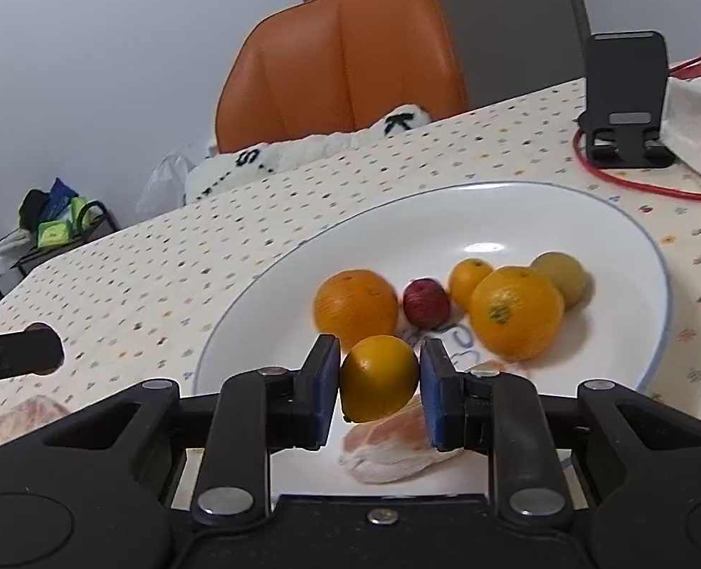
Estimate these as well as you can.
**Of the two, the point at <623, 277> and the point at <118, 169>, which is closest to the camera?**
the point at <623, 277>

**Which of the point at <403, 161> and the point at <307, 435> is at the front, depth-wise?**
the point at <307, 435>

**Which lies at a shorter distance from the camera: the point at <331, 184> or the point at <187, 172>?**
the point at <331, 184>

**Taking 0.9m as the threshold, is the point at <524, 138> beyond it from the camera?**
no

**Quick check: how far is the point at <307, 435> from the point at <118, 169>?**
2.011m

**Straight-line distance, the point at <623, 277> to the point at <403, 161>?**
0.299m

